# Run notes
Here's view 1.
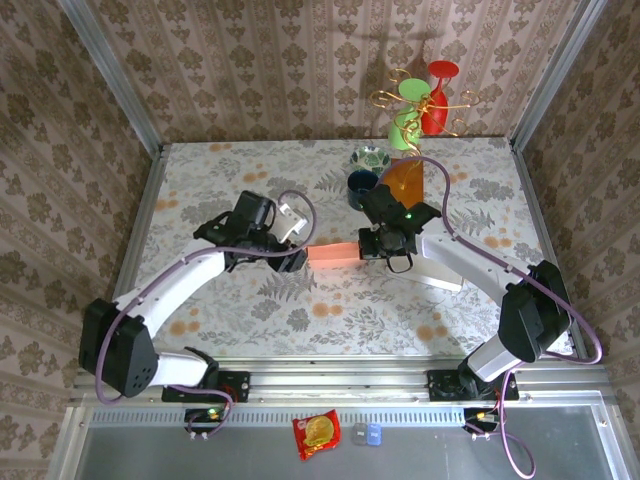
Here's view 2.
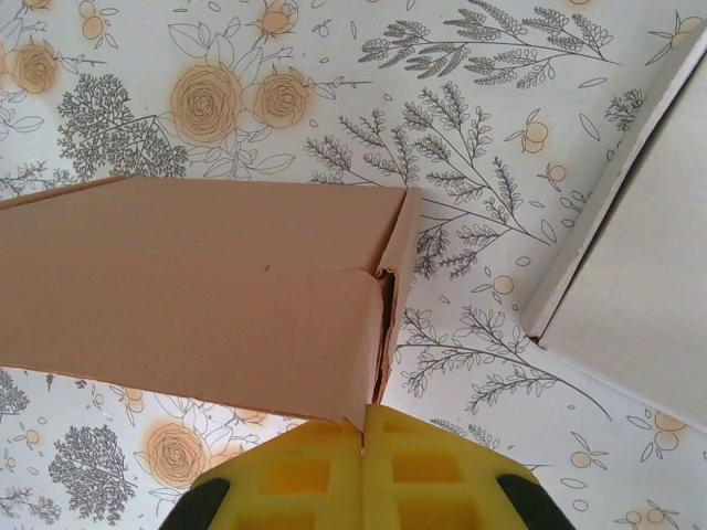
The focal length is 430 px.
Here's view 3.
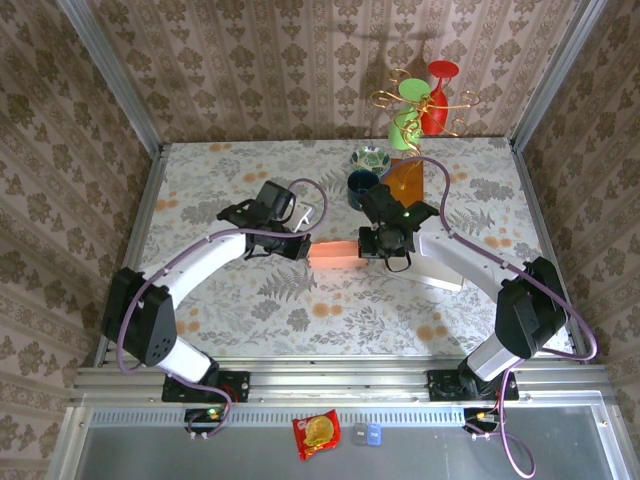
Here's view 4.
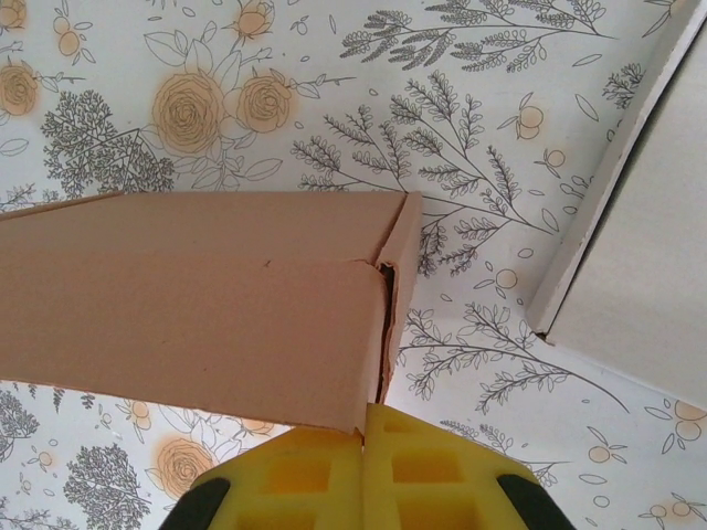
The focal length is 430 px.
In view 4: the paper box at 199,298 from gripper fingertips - 0.045 m.
